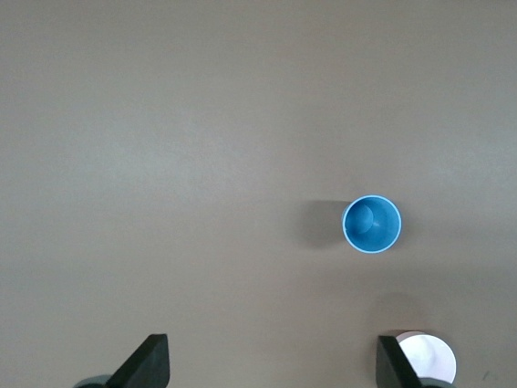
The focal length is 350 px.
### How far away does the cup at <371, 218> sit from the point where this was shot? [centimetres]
58.3

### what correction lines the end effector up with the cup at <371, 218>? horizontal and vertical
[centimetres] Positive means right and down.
13.6, -3.3

